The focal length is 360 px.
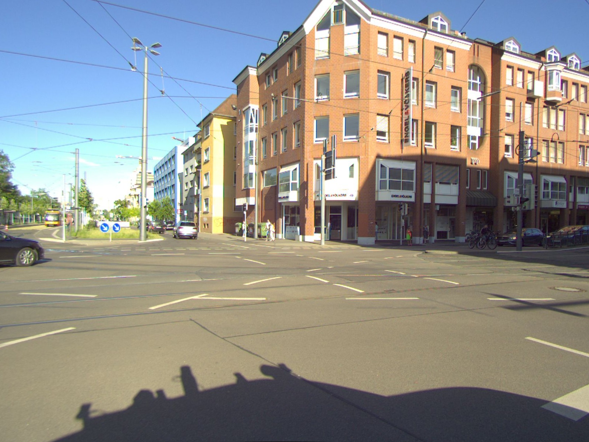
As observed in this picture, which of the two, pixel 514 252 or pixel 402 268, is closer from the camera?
pixel 402 268

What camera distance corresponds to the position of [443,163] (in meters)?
31.8

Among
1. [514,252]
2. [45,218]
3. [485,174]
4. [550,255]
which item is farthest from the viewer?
[45,218]

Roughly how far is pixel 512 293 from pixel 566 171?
39.6 metres

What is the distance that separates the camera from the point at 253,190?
34798 millimetres

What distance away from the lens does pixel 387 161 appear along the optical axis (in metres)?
28.5

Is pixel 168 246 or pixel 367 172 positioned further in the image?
pixel 367 172

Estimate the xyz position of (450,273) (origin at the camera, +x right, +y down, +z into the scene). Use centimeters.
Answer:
(447, 144, 1053)

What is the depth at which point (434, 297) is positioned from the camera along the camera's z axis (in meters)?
7.22

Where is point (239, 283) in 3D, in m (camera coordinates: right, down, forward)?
(-1.31, 1.41, 8.55)

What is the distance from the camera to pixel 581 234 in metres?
24.5

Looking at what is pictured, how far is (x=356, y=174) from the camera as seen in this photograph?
93.8 ft

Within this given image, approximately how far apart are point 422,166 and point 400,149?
2.82 m

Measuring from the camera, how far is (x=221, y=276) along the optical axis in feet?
31.0

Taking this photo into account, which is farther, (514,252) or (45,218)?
(45,218)

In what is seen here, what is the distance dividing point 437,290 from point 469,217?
33.1 m

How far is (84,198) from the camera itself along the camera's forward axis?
1718 inches

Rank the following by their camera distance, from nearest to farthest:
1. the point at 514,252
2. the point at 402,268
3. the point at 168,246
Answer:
the point at 402,268
the point at 514,252
the point at 168,246

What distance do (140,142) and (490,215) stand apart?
118 feet

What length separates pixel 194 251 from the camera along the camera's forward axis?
16.6 metres

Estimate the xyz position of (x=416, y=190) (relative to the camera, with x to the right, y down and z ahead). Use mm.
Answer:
(10068, -2381, 30263)

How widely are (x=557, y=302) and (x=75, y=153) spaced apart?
40.4 meters

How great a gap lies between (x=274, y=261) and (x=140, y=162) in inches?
749
